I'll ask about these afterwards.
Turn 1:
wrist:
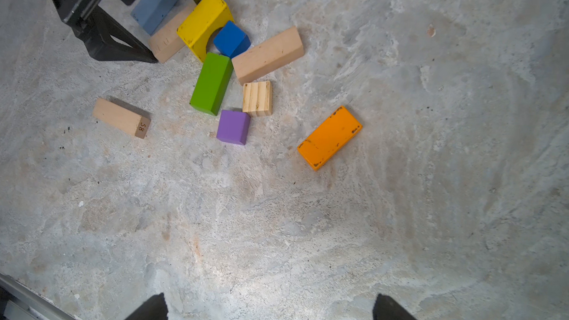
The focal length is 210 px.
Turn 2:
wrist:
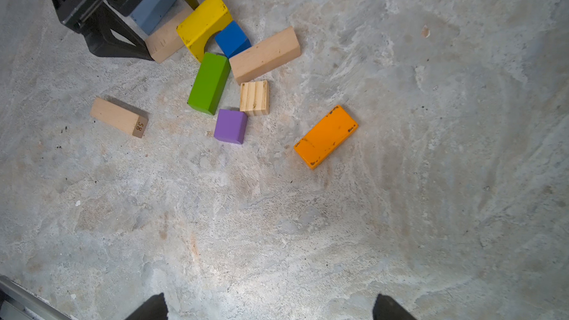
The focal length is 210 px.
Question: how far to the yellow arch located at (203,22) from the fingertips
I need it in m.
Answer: roughly 0.267 metres

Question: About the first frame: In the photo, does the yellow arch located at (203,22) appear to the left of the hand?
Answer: yep

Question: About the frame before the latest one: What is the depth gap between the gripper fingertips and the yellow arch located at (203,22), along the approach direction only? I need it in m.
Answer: roughly 0.219 metres

